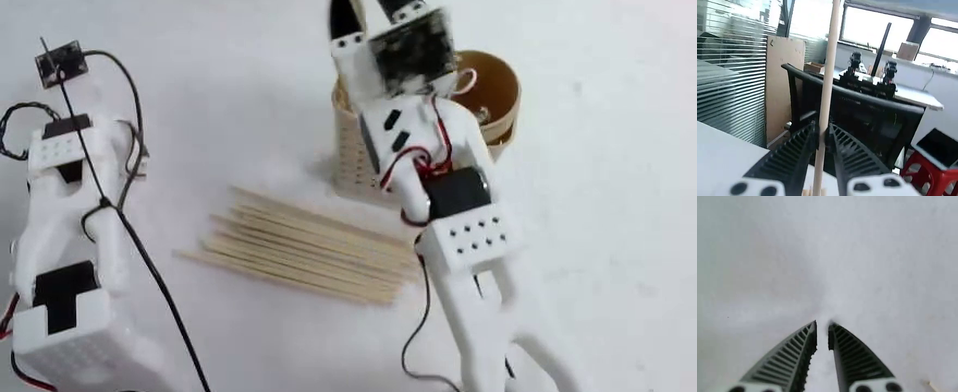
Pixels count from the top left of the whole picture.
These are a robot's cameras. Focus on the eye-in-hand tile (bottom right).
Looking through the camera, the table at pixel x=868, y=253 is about 13.9 cm away.
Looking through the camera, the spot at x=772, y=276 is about 13.8 cm away.
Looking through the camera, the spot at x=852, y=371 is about 8.5 cm away.
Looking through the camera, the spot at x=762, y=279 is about 13.8 cm away.
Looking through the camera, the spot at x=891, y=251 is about 13.9 cm away.
